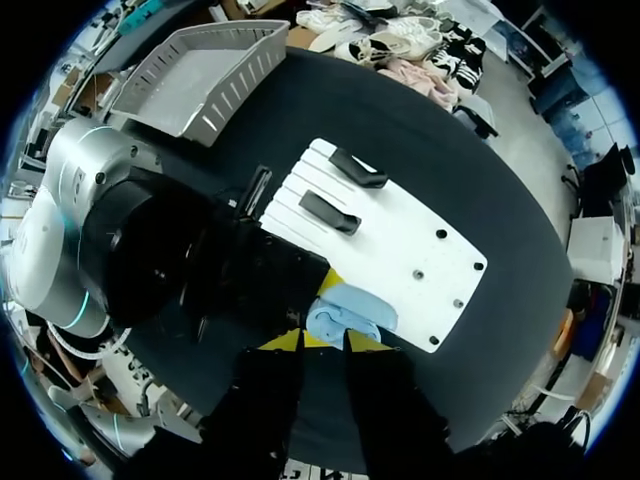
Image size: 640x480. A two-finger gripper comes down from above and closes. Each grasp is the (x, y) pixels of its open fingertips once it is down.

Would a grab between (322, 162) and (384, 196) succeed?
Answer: Yes

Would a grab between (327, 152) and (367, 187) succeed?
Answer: No

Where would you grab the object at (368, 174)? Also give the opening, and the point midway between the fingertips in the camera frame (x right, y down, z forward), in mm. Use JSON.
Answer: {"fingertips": [[346, 188], [365, 160]], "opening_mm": 43, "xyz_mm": [37, -91, 235]}

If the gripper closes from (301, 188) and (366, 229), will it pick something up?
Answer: Yes

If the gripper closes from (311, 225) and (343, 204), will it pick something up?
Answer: Yes

